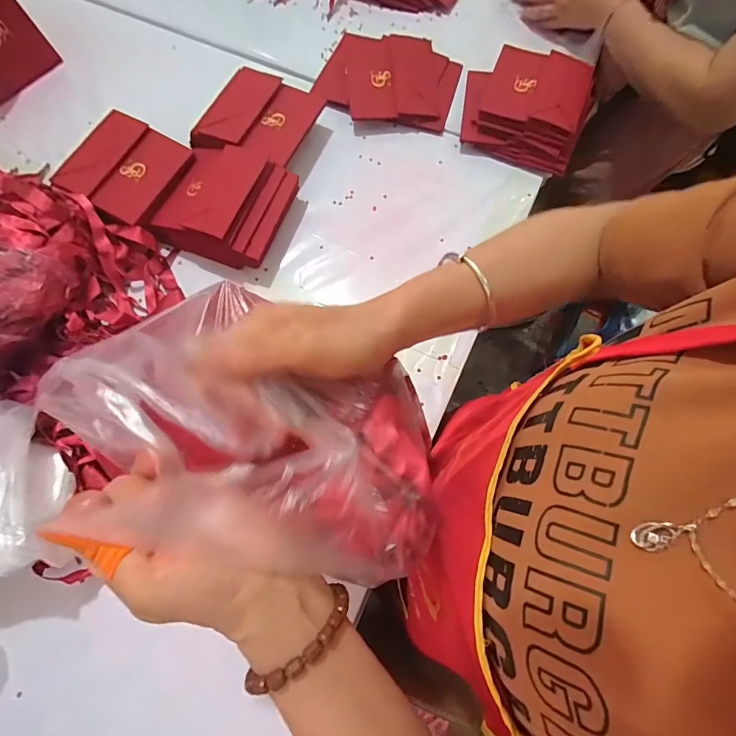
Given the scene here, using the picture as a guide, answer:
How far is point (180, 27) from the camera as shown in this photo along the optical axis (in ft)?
2.572

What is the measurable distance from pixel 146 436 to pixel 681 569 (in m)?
0.232

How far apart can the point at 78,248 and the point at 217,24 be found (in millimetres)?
553

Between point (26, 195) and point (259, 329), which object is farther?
point (26, 195)

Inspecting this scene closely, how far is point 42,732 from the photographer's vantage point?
46.2 centimetres

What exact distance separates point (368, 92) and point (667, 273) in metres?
0.568

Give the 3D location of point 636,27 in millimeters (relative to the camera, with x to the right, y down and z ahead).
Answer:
(380, -482, 580)

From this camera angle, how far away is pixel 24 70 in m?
0.663

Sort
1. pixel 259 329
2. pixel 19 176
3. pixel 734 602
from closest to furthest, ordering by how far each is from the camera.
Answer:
pixel 734 602 → pixel 259 329 → pixel 19 176

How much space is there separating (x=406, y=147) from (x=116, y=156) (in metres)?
0.421

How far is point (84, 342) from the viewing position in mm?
515

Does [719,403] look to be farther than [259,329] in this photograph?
No

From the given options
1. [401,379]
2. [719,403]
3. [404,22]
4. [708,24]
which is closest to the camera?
[719,403]

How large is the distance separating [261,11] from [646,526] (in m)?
0.951

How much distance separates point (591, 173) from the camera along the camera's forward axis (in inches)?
30.17

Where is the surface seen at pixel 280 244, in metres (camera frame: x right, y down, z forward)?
(-0.125, -0.177, 0.586)

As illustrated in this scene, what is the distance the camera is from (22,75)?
66.5 centimetres

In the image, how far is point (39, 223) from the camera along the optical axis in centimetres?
52.3

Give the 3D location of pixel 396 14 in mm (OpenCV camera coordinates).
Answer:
(50, -610, 706)

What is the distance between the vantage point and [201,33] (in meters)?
0.781

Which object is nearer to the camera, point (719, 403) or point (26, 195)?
point (719, 403)

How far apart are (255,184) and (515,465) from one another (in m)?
0.496

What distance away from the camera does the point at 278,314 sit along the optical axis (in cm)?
21.8
